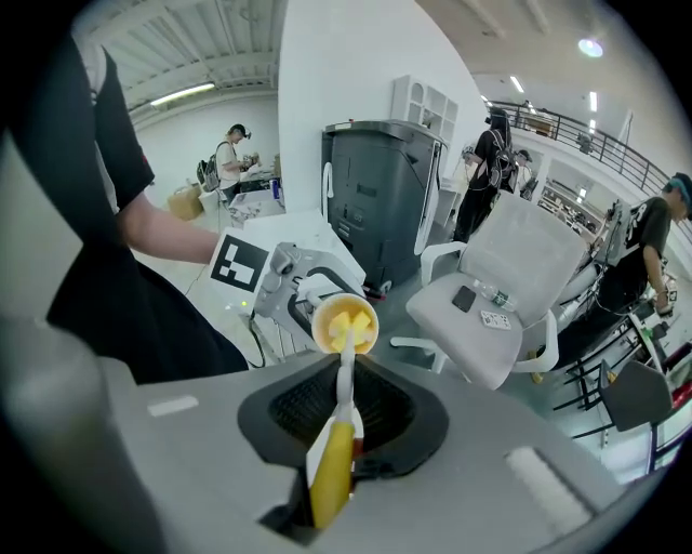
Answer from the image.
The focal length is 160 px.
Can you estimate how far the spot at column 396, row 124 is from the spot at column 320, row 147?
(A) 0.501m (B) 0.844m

(A) 0.501m

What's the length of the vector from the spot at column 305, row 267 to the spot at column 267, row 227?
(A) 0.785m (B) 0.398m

(A) 0.785m

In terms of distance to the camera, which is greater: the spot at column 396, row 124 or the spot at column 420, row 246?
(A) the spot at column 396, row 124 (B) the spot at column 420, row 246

(B) the spot at column 420, row 246

